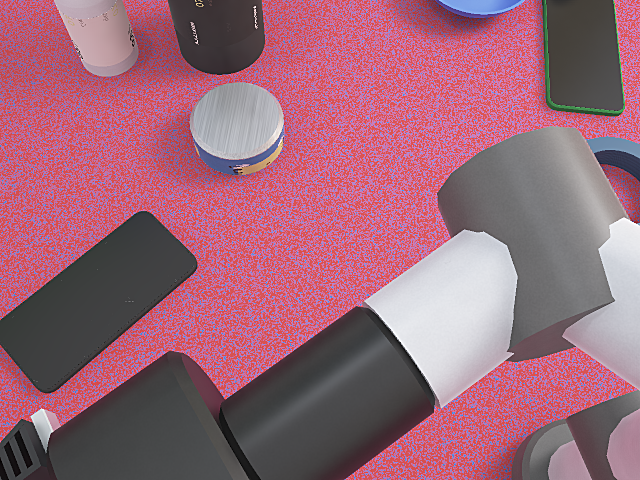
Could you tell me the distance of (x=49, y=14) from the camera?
69.3 centimetres

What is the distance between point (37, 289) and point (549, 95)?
0.505 m

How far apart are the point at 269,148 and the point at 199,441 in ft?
1.305

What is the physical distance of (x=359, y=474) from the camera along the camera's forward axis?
500 millimetres

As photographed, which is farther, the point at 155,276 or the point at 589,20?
the point at 589,20

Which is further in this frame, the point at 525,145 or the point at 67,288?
the point at 67,288

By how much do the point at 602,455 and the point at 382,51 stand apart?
1.474 feet

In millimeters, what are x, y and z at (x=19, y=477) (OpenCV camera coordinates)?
(-110, 87, 244)

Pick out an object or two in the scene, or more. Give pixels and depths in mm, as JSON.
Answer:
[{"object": "can", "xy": [237, 128], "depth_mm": 592}]

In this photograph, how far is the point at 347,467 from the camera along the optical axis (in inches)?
8.96

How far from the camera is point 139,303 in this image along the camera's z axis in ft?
1.798

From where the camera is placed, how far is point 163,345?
21.31 inches

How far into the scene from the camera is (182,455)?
0.723 ft

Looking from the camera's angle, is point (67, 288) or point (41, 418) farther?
point (67, 288)

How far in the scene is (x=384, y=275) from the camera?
571 mm

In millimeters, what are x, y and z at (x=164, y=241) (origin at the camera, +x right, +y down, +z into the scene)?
(-134, 1, 573)

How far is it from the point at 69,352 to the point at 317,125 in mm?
301

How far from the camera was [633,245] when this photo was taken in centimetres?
22.0
